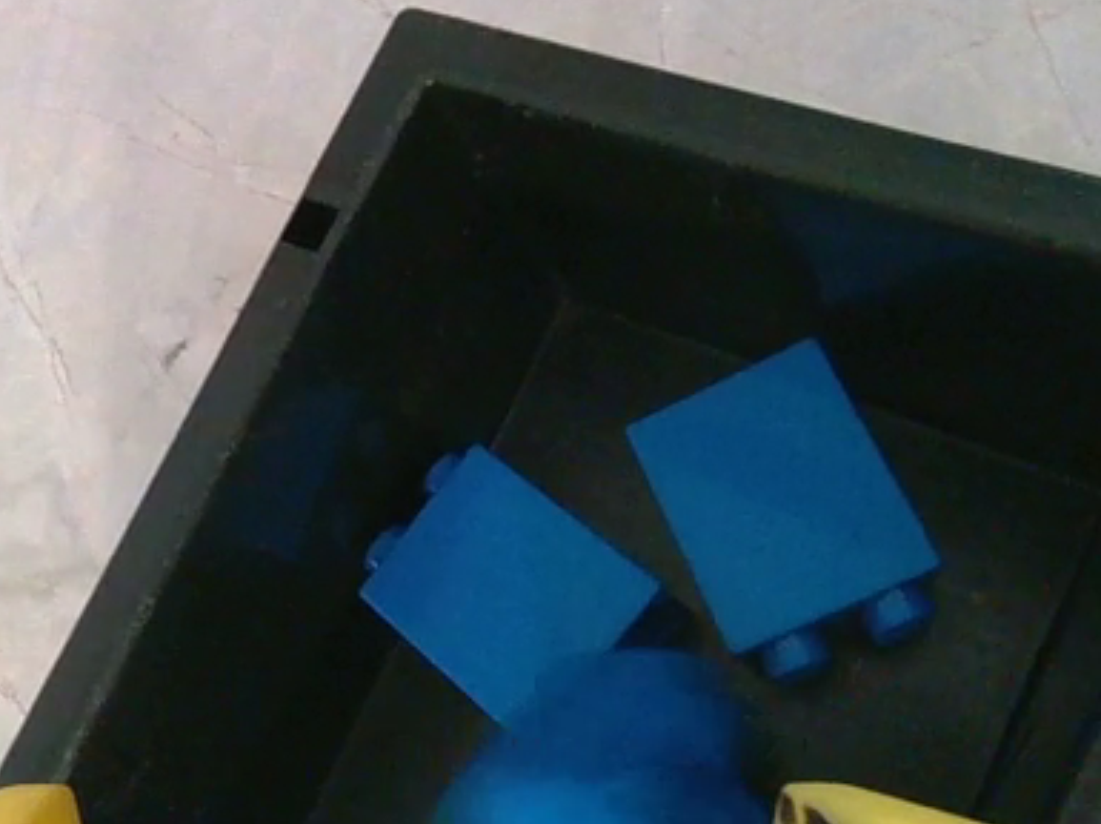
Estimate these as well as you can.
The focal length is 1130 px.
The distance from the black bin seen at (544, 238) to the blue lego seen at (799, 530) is 6.5 cm.
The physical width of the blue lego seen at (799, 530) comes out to 3.1 cm.
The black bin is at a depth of 19.2 cm.
